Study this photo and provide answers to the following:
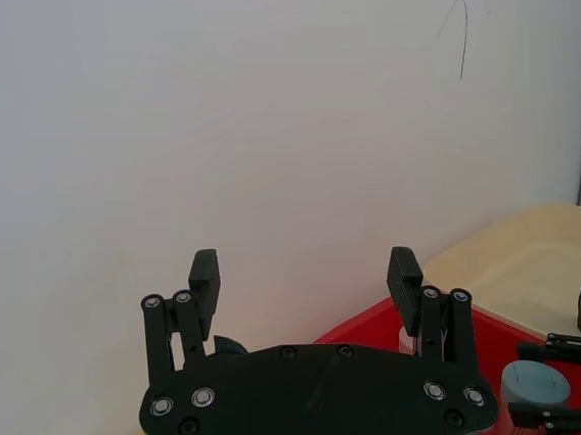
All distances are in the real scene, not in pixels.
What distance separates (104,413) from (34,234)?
18.8 centimetres

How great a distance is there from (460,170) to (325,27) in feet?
1.06

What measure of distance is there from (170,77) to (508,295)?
1.936ft

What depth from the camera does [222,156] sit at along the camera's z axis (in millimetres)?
392

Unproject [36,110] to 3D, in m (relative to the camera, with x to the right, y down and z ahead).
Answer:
(-0.189, -0.080, 0.303)

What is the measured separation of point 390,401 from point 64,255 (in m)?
0.31

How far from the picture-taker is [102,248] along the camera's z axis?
350 millimetres

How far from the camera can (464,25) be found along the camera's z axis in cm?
53.1

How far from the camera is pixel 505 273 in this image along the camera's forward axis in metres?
0.68

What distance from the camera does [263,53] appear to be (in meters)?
0.39

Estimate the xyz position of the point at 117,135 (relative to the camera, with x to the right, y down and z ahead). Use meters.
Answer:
(-0.144, -0.068, 0.337)

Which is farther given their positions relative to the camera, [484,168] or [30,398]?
[484,168]

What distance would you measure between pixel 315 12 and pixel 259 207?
206 mm

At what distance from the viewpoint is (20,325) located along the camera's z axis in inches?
12.75

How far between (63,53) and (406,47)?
1.213 ft

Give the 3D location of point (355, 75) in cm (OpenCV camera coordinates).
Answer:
(7.4, -16.1, 45.6)

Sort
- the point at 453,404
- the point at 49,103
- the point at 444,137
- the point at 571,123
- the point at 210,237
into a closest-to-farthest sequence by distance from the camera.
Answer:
the point at 453,404 → the point at 49,103 → the point at 210,237 → the point at 444,137 → the point at 571,123

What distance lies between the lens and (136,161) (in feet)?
1.15

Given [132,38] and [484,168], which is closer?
[132,38]

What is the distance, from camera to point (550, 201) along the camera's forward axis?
31.09 inches

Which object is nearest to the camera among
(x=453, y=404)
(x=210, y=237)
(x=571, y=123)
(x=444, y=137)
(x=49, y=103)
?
(x=453, y=404)

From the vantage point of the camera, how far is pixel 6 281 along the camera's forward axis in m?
0.31

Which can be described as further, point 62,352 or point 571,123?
point 571,123
